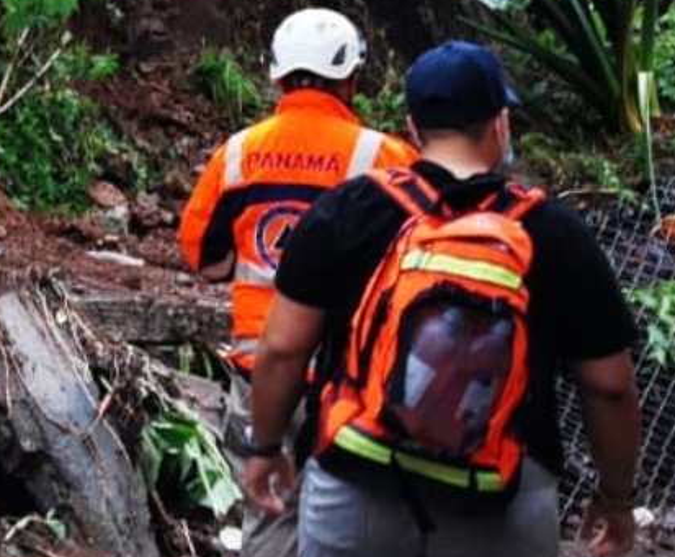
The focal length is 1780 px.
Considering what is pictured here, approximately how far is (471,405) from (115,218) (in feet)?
18.4

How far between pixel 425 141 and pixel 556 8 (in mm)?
7462

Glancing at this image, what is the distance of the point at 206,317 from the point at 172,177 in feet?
7.62

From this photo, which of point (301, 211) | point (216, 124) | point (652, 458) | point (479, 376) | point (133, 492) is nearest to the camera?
point (479, 376)

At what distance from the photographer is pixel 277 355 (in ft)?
10.8

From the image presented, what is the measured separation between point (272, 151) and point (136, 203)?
15.1 feet

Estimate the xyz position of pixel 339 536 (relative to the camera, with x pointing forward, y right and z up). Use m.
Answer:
(3.17, 0.00, -0.46)

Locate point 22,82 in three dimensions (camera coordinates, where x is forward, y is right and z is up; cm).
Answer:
(852, -151, 94)

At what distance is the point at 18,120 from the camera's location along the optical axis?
8443 millimetres

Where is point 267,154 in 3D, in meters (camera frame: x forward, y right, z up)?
(4.16, -0.16, 0.29)

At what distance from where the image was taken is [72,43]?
354 inches

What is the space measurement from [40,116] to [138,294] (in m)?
2.07

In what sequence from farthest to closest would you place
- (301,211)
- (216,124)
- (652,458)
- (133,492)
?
1. (216,124)
2. (652,458)
3. (133,492)
4. (301,211)

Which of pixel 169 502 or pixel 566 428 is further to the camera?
pixel 566 428

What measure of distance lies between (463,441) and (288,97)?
4.60 feet

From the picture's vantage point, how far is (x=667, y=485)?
735 centimetres

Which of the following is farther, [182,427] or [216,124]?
[216,124]

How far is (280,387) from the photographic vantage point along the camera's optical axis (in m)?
3.33

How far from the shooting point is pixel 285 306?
3.27 metres

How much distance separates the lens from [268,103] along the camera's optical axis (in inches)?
393

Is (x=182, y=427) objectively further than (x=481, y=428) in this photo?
Yes

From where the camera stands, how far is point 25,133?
8.42 meters

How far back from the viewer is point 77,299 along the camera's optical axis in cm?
633
